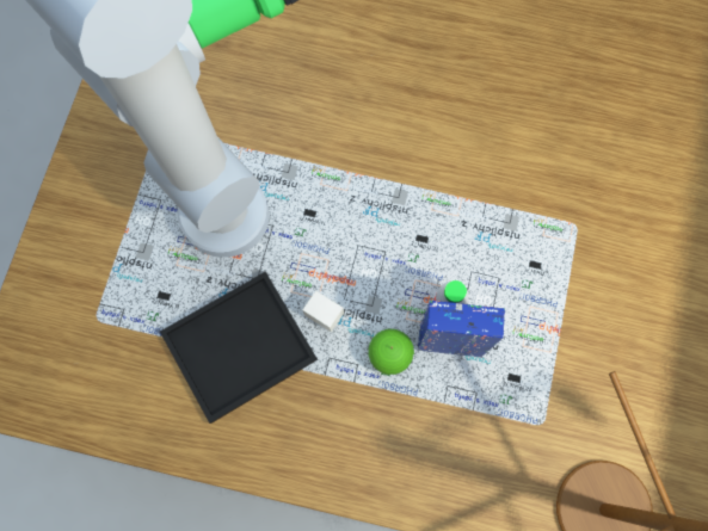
**For this image, determine the depth of the box @ x=460, y=328. Measure in millimetres. Number only.**
868

**The tray @ x=238, y=346 is how far from the camera, in millimetres? Number only.**
1039

**How long would a straight line from the tray @ x=238, y=346 to the block @ x=322, y=312 be, in millimetres? Number only.**
141

**From this vantage point, how far off is the block @ x=322, y=312, in millimetres? Number only.**
1010

**Find the distance between the spot at x=247, y=360 and the camera. Measure in millimetres. Number only.**
1032

